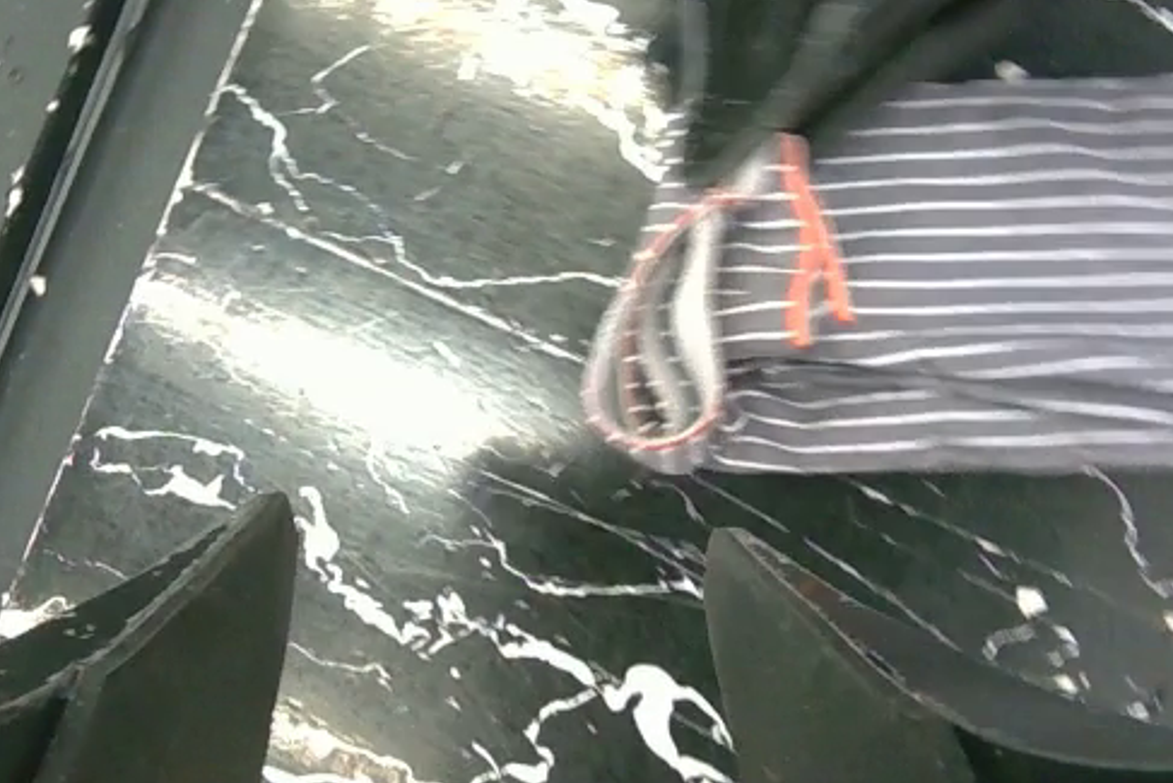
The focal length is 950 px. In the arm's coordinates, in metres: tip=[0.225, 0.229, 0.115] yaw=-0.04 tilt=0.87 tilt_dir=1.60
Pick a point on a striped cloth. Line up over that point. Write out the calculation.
Striped cloth: at (1046, 242)
Going straight down, the gripper lands at: (528, 497)
Gap right in the image ≈ 0.133 m
Gap up in the image ≈ 0.065 m
Image right, in the arm's axes = (cos(yaw), sin(yaw)) = (cos(-0.04), sin(-0.04)) = (0.999, -0.040)
Image up, in the arm's axes = (-sin(yaw), cos(yaw)) = (0.040, 0.999)
Move = gap right · image right + gap up · image up = 0.133 · (0.999, -0.040) + 0.065 · (0.040, 0.999) = (0.135, 0.060) m
New position = tip + move = (0.225, 0.229) + (0.135, 0.060) = (0.360, 0.289) m
Distance to move = √(0.135² + 0.060²) = 0.148 m
Lined up to begin with (within 0.02 m)? 0.148 ≥ 0.02, so no
